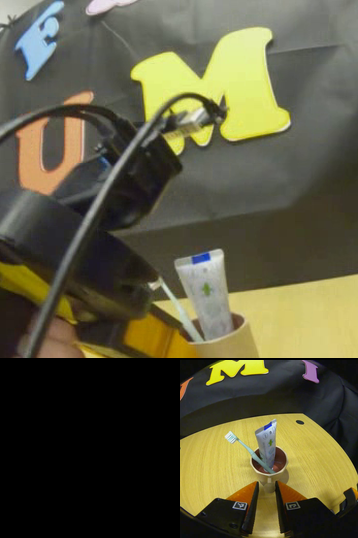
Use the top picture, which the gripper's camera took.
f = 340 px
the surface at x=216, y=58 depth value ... 720 millimeters
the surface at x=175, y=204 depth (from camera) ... 718 millimeters
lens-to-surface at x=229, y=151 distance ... 678 millimeters
